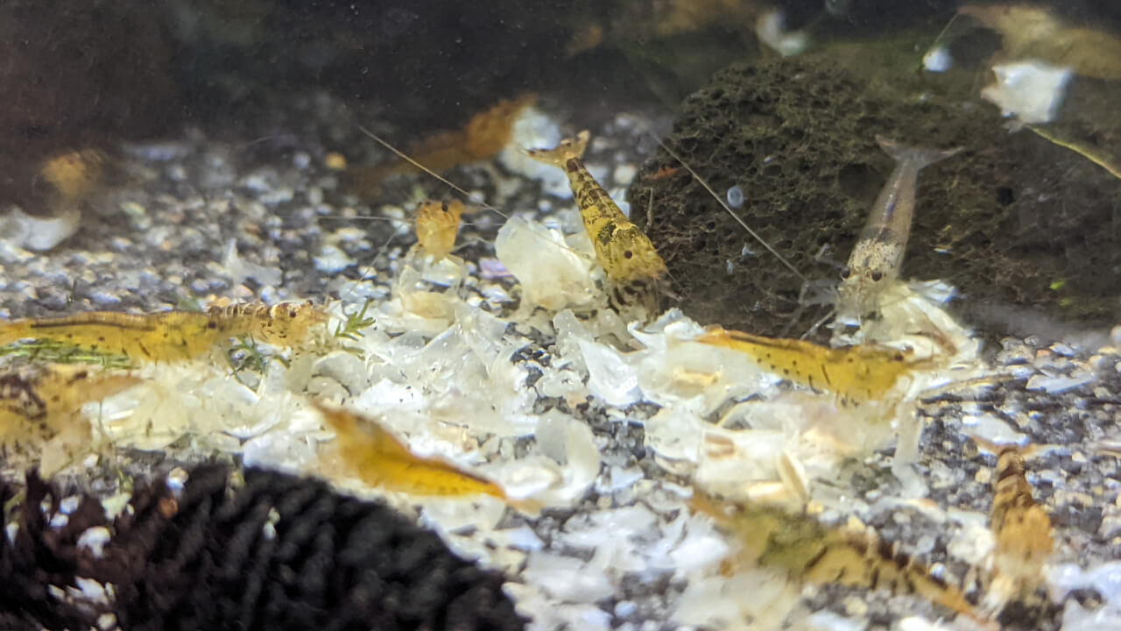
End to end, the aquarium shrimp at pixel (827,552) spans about 0.9 inches.
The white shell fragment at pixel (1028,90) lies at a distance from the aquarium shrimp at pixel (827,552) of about 1.9 inches.
